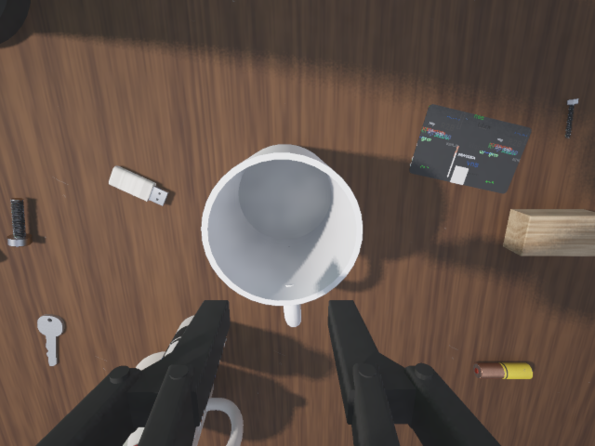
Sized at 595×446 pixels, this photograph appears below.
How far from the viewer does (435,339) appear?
0.982ft

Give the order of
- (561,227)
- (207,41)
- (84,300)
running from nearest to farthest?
1. (207,41)
2. (561,227)
3. (84,300)

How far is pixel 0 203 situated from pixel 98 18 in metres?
0.166

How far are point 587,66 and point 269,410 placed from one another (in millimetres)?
405

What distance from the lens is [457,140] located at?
246mm

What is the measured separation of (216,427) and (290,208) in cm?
24.8

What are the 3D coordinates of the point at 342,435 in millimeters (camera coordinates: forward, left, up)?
(330, -48, -226)

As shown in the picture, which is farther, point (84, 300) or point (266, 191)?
point (84, 300)

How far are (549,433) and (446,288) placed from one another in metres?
0.224

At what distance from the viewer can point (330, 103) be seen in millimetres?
237

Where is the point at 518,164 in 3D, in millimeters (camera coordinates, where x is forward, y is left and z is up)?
(254, -180, 47)

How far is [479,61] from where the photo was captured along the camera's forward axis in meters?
0.231

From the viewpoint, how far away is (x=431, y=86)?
9.26 inches

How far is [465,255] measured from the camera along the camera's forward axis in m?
0.275

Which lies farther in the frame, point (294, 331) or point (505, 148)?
point (294, 331)

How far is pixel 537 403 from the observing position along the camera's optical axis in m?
0.325

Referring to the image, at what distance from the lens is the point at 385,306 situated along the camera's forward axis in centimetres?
28.8
